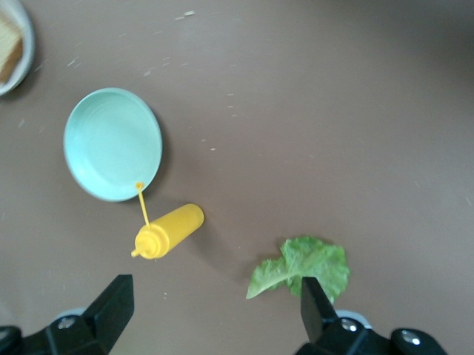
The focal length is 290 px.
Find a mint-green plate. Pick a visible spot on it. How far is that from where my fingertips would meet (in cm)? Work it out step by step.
Where the fingertips would meet: at (219, 283), depth ≈ 16.4 cm
Mint-green plate: at (112, 134), depth ≈ 52.7 cm
Ahead = object depth - fingertip depth = 52.7 - 16.4 = 36.3 cm
Right of the fingertips ≈ -22.2 cm
Down from the fingertips ≈ -14.1 cm
Distance = √(ahead² + right² + down²) = √(36.3² + (-22.2)² + (-14.1)²) = 44.8 cm
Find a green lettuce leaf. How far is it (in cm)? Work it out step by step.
Position in the image: (308, 257)
Edges: (259, 266), (348, 270)
Apparent size = √((348 - 259)² + (270 - 266)²) = 89 px
True size ≈ 14.3 cm
Distance from the camera = focal length × true size / apparent size = 290 × 14.3 / 89 = 46.6 cm
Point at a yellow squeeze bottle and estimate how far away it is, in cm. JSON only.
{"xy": [161, 234], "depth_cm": 37.6}
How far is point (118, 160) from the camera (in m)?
0.532
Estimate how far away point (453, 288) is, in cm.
42.7
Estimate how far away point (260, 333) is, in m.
0.512
